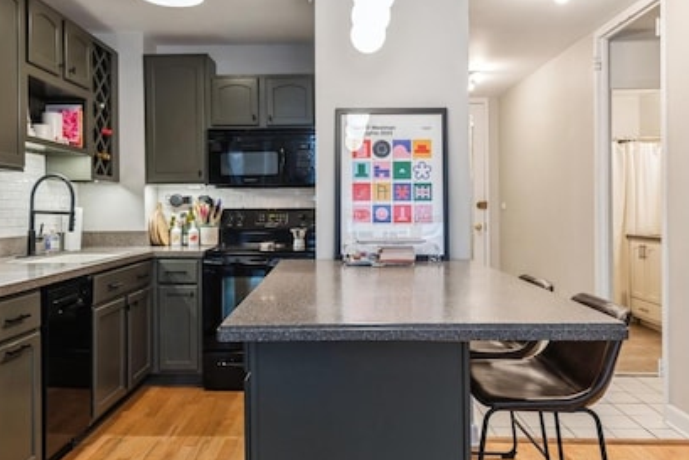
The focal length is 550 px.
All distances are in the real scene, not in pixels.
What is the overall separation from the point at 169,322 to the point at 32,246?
0.94 m

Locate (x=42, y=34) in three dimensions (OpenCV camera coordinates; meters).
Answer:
(-1.60, -1.03, 2.80)

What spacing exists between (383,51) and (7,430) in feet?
7.59

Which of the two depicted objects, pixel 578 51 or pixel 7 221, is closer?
pixel 7 221

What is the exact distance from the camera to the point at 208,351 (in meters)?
3.52

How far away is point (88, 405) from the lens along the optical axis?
106 inches

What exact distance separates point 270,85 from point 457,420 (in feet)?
9.71

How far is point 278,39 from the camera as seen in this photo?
402cm

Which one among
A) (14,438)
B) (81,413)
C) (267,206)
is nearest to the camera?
(14,438)

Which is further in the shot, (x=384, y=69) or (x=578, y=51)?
(x=578, y=51)

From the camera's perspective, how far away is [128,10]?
331 cm

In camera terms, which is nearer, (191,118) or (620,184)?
(191,118)

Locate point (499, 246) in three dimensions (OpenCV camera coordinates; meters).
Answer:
(1.79, 0.19, 6.52)

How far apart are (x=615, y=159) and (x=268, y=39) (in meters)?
3.44

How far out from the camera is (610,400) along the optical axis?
3.43m

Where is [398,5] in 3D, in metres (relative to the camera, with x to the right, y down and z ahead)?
(0.27, -1.13, 2.74)

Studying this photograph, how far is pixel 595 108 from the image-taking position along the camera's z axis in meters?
3.82

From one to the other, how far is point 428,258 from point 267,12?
1.89m

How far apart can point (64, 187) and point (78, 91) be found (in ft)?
2.39

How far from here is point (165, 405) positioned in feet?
10.8

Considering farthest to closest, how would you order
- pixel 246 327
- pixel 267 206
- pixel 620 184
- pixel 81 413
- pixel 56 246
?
pixel 620 184, pixel 267 206, pixel 56 246, pixel 81 413, pixel 246 327

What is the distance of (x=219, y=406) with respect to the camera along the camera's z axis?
3.26 metres

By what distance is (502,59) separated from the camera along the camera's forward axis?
4809 mm
